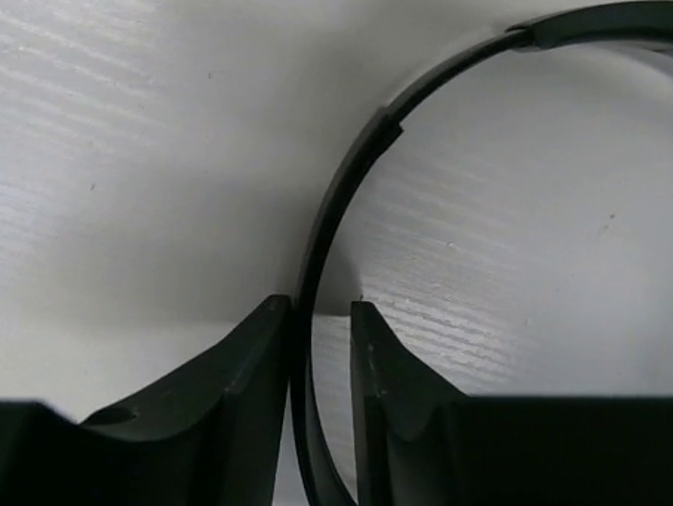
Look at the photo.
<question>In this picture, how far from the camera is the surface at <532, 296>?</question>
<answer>6.3 in</answer>
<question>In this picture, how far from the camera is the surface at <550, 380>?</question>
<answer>6.8 in</answer>
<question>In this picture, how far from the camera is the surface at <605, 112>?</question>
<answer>5.6 in</answer>
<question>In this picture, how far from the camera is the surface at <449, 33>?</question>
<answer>5.0 in</answer>
